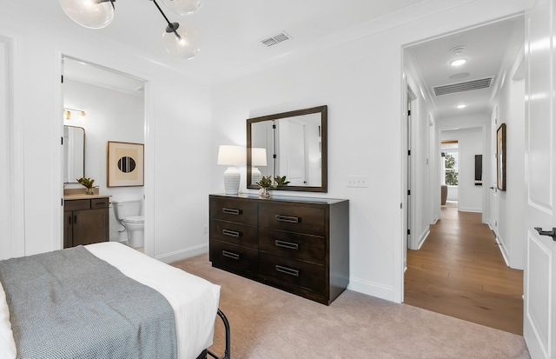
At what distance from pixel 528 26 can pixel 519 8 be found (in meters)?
0.33

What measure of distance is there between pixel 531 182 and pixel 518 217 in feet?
6.95

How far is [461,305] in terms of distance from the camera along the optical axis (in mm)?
2438

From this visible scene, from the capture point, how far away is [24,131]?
244 cm

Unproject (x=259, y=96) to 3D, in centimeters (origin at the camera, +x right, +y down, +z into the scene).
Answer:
(-24, -108, 354)

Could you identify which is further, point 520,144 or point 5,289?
point 520,144

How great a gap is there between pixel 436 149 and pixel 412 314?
578 centimetres

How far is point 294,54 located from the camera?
3.16 m

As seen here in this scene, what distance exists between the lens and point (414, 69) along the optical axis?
3613 mm

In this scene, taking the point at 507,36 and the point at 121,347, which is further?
the point at 507,36

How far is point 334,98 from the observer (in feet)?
9.45

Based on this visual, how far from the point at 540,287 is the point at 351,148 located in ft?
5.60

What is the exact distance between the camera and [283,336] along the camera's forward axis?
6.49 ft

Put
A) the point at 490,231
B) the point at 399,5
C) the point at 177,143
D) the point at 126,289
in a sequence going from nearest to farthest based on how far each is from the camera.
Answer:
the point at 126,289 → the point at 399,5 → the point at 177,143 → the point at 490,231

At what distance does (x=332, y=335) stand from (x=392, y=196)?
4.24 feet

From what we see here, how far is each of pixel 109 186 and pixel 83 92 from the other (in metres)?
1.46

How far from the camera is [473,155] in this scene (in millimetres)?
8359

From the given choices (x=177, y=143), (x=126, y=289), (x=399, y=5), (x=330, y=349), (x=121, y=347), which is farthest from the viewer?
(x=177, y=143)

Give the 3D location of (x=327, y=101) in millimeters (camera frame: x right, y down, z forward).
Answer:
(533, -834, 2930)

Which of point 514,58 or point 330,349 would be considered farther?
point 514,58

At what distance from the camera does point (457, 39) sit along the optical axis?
2.89m

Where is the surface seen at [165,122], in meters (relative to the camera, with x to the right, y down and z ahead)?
(-1.46, -0.73, 3.57)

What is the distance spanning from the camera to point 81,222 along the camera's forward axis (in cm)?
371
